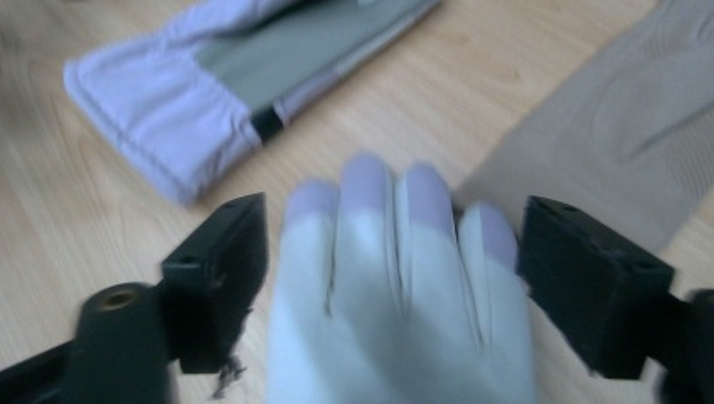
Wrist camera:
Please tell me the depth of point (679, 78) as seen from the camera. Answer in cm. 21.1 cm.
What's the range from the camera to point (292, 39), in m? 0.219 m.
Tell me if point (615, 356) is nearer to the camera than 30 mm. No.
